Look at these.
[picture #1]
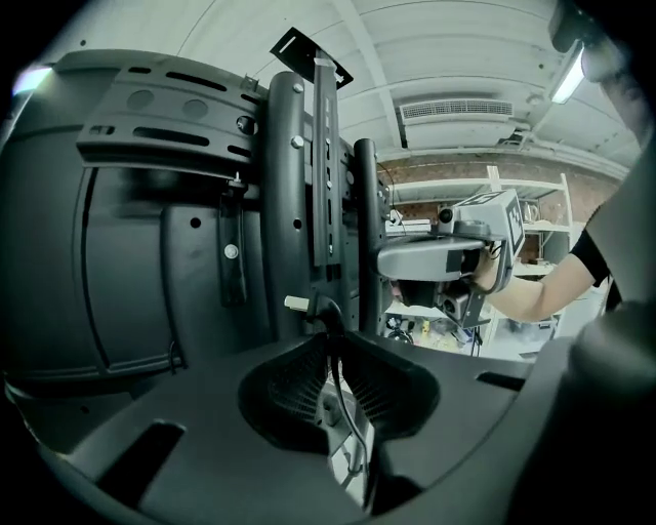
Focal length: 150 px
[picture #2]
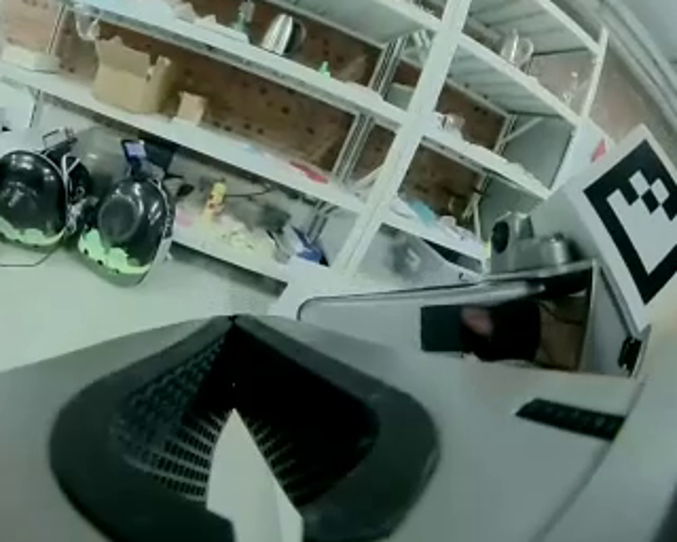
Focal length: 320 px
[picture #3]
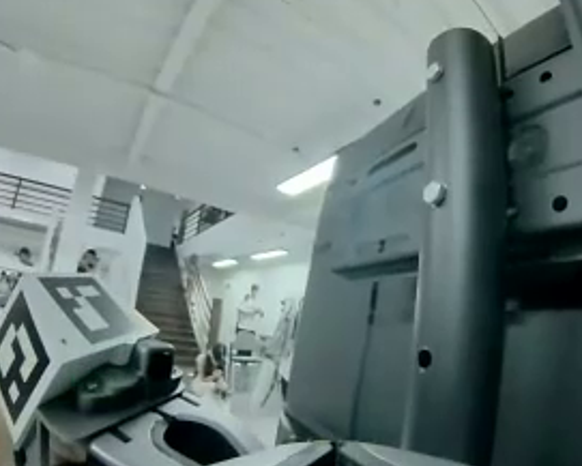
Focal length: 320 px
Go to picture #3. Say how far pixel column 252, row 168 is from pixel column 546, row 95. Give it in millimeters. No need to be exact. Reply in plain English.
~3428 mm
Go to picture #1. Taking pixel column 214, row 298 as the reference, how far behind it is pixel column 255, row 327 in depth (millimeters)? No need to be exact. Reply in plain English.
Around 36 mm, I think.
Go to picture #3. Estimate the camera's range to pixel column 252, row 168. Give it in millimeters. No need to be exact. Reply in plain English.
Estimated at 3494 mm.
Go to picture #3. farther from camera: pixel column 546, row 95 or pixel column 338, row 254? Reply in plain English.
Pixel column 338, row 254 is deeper.
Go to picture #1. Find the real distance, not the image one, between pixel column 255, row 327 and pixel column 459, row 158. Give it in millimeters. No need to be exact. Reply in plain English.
Roughly 2717 mm in a straight line.
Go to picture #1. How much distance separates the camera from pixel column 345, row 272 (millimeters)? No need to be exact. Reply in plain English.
Estimated at 373 mm.
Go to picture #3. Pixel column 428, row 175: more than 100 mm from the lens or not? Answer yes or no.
yes
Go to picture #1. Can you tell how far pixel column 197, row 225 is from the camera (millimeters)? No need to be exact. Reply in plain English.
Approximately 152 mm.
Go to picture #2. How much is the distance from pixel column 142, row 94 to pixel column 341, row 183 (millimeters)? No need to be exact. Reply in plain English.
Around 1070 mm.
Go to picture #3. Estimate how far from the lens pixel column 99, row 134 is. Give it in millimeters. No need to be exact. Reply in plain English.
I'd estimate 2978 mm.
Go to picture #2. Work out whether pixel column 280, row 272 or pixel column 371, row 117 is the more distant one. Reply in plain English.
Pixel column 371, row 117 is the more distant one.
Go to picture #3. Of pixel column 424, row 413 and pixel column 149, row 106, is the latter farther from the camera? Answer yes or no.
yes
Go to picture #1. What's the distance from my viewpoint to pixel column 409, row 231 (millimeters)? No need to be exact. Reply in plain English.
Estimated at 1511 mm.
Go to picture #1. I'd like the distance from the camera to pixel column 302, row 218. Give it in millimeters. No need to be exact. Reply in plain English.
153 mm, roughly.
